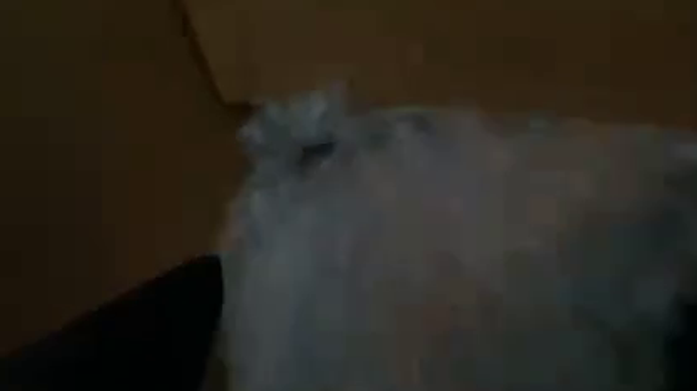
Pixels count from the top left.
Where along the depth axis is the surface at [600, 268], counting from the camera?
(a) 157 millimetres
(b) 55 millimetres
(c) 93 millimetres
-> c
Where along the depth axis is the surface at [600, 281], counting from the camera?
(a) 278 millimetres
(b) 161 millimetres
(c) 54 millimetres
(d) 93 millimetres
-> d
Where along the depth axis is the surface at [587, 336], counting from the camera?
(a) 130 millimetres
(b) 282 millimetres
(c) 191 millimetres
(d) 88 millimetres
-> d
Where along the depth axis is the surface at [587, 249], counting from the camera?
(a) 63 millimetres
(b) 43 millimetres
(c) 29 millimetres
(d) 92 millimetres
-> d
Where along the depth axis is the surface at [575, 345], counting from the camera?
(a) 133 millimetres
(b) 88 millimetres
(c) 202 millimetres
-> b
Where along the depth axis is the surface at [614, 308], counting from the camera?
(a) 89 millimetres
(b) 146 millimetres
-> a
